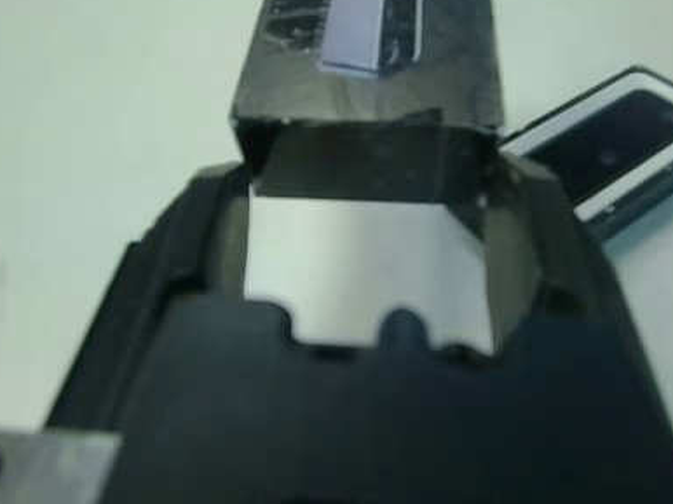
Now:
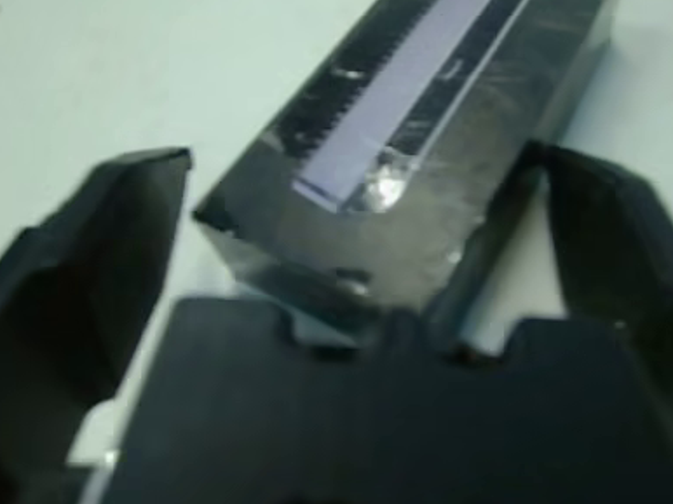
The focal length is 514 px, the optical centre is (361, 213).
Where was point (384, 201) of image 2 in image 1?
moved
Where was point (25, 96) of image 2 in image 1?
out of view
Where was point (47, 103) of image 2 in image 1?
out of view
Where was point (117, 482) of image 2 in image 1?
on the gripper
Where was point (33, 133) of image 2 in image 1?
out of view
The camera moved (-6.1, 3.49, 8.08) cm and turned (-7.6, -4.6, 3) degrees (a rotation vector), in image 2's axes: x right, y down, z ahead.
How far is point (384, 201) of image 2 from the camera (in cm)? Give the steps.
In image 1: it moved, so can't triangulate
Depth ≈ 9.2 cm
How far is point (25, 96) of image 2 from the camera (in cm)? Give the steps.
In image 1: out of view, so can't triangulate
Depth ≈ 17.0 cm
